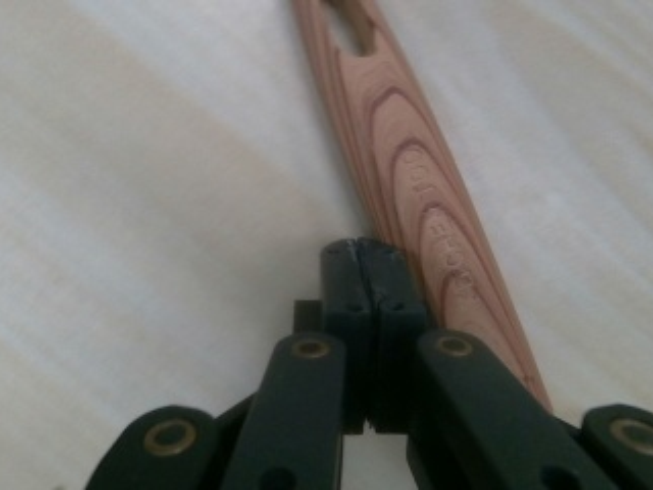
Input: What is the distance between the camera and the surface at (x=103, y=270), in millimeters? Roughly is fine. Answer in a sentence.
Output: In camera coordinates, the surface at (x=103, y=270) has a depth of 117 mm.
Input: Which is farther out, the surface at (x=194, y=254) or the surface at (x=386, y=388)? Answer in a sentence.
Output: Comparing how far the surface at (x=194, y=254) and the surface at (x=386, y=388) are from the camera, the farther is the surface at (x=194, y=254).
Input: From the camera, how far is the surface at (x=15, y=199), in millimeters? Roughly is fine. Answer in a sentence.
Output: As far as I can tell, the surface at (x=15, y=199) is 115 mm from the camera.
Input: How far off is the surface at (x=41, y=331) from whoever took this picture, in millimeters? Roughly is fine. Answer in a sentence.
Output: The distance from the camera to the surface at (x=41, y=331) is 117 mm.
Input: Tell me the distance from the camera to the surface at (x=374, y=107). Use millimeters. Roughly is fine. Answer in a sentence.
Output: Seen from the camera, the surface at (x=374, y=107) lies at a depth of 109 mm.
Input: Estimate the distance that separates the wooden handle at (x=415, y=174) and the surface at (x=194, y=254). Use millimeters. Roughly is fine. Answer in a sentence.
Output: The distance from the wooden handle at (x=415, y=174) to the surface at (x=194, y=254) is 60 mm.
